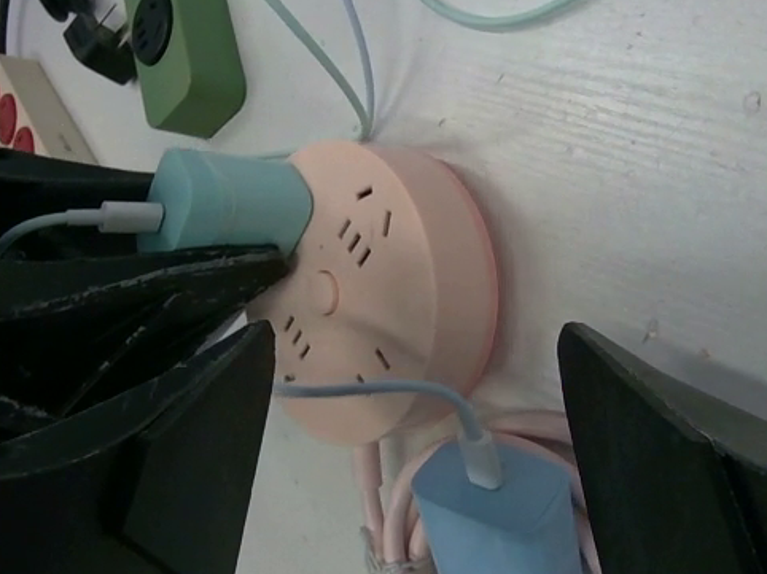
State whether the blue plug @ (x=506, y=554) appears left or right of the gripper. Return JSON.
=> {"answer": "right"}
